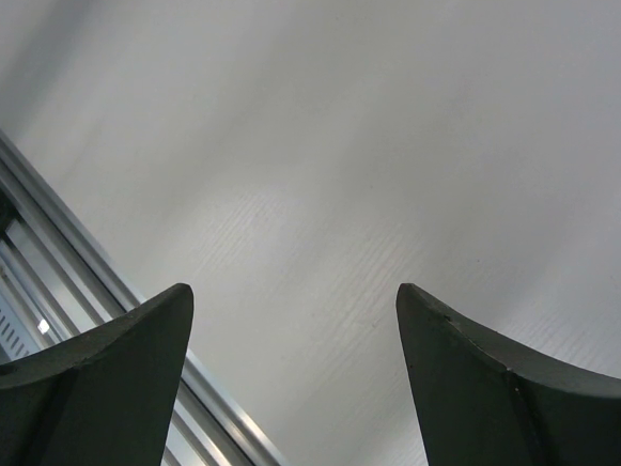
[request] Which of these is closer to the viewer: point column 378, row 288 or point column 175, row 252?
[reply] Point column 378, row 288.
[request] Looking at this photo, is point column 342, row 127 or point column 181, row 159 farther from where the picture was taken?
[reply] Point column 181, row 159.
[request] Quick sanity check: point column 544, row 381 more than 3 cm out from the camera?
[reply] Yep.
